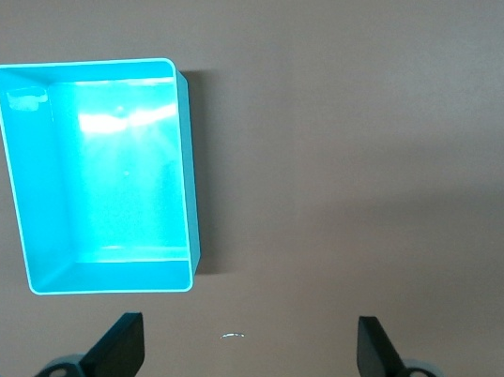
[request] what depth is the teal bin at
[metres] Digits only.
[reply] 0.584
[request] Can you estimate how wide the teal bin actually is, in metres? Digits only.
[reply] 0.254
